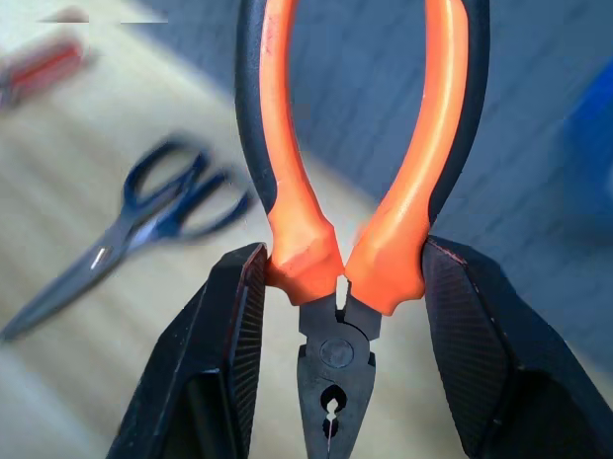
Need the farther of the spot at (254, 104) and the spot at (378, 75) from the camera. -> The spot at (378, 75)
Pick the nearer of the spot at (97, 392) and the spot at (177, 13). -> The spot at (97, 392)
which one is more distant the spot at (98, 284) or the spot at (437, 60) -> The spot at (98, 284)
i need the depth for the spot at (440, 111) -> Approx. 8.9 cm
